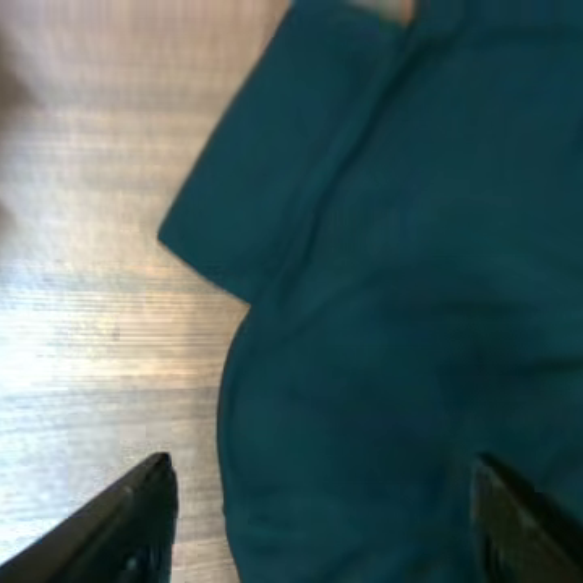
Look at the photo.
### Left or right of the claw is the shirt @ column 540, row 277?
Right

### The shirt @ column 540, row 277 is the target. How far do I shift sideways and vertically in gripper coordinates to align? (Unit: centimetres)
13.0 cm right and 6.1 cm down

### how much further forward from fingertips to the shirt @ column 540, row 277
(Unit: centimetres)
22.2 cm

